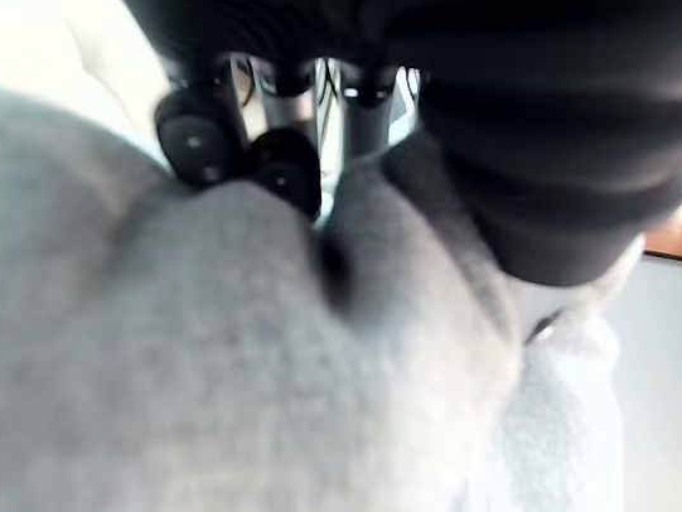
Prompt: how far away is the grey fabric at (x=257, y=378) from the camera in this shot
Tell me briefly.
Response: 2.3 in.

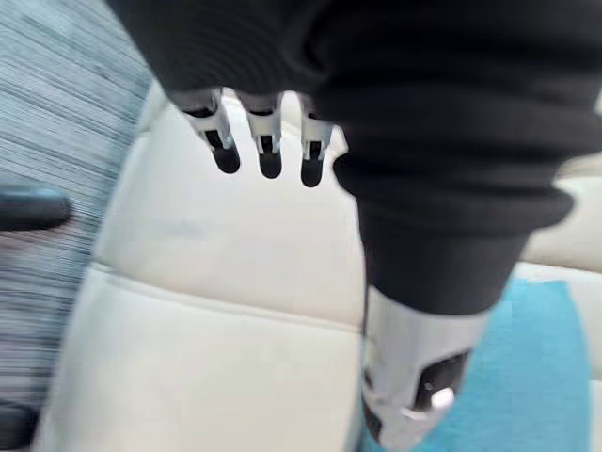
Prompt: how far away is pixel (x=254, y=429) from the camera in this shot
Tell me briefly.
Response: 11.4 in.

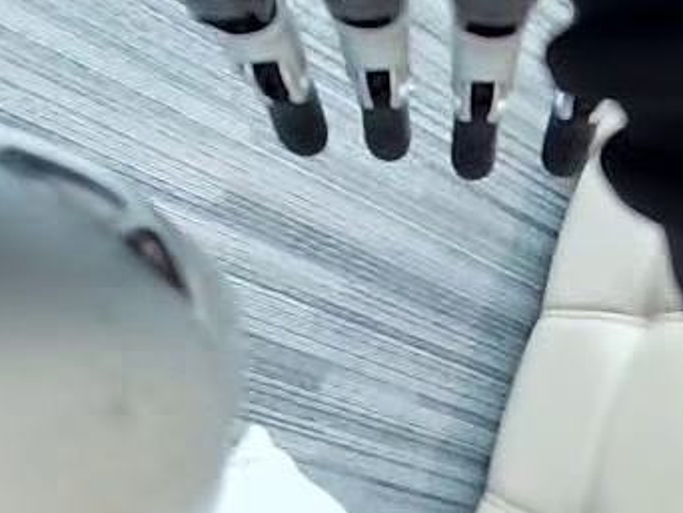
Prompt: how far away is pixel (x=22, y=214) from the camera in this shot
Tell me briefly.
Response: 6.5 in.

